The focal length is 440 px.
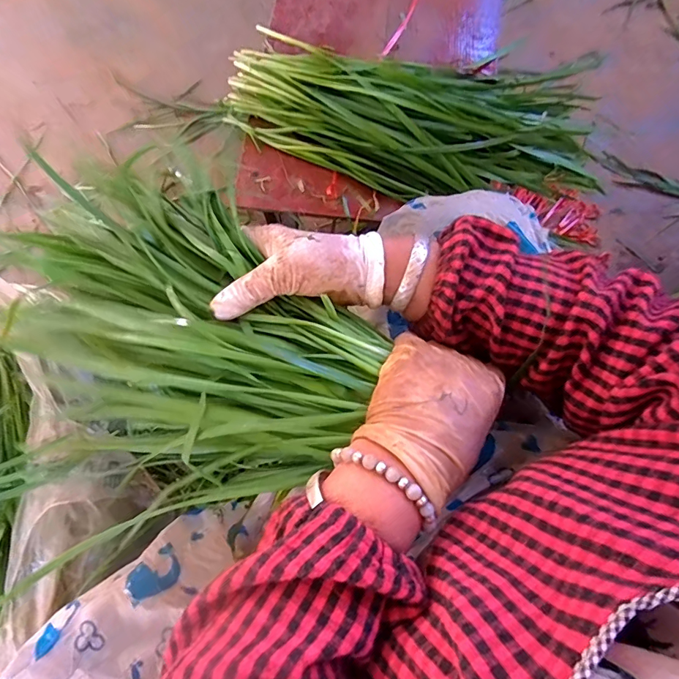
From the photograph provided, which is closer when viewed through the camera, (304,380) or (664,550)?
(664,550)

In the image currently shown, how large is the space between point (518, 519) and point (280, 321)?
0.20 m

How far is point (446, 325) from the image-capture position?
31.2cm

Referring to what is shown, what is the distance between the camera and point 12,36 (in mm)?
1030

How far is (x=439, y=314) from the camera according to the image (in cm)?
31.2

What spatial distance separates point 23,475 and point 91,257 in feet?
1.07

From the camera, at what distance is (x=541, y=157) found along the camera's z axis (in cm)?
58.1

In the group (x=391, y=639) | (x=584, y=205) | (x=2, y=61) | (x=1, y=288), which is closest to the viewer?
(x=391, y=639)

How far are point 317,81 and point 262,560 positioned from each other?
548 mm

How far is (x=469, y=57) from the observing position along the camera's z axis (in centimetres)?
61.9

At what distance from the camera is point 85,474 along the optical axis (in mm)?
517

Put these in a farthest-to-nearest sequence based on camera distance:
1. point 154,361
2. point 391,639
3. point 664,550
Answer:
1. point 154,361
2. point 391,639
3. point 664,550

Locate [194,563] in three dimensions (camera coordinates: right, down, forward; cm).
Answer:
(-14.6, 22.6, 44.6)

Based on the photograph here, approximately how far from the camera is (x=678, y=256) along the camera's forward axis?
3.016 feet

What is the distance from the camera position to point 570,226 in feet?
3.02

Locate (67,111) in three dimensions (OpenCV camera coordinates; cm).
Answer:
(-60.1, -50.4, 97.7)

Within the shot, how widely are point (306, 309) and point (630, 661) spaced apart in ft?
0.83

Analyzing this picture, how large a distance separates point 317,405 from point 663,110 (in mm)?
1184

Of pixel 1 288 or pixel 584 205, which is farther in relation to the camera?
pixel 584 205

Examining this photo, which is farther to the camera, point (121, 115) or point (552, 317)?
point (121, 115)

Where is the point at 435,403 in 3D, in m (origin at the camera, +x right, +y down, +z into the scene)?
(0.061, 0.041, 0.282)

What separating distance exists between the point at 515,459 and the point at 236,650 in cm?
25.0

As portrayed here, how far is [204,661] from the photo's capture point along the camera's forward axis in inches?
8.12
